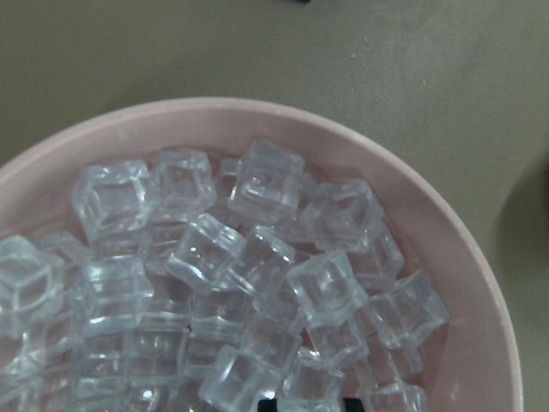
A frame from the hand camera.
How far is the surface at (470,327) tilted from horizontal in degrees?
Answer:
73
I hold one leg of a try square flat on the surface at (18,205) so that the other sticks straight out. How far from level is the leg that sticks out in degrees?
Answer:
12
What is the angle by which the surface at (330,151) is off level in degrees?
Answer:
71
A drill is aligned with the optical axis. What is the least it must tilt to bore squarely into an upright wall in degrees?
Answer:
82
